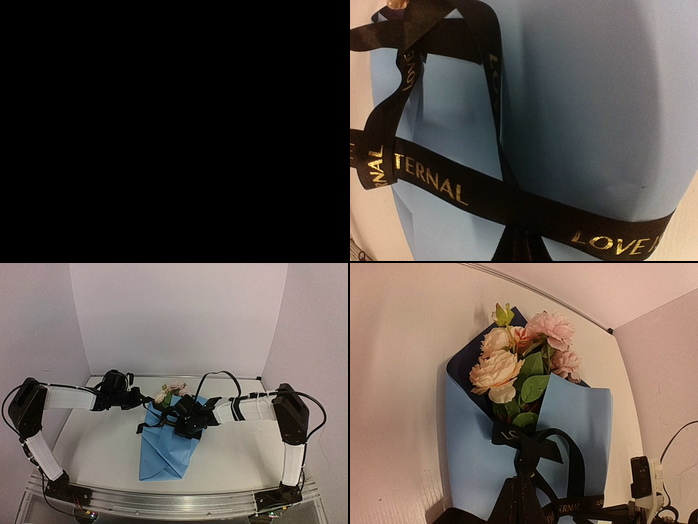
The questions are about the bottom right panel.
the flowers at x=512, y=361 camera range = 20.5 centimetres
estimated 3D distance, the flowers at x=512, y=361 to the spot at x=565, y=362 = 8.9 centimetres
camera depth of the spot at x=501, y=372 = 19.2 centimetres
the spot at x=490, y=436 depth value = 18.7 centimetres
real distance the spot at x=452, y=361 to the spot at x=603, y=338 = 53.8 centimetres
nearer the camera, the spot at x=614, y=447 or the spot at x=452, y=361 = the spot at x=452, y=361
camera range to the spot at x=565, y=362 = 25.5 centimetres
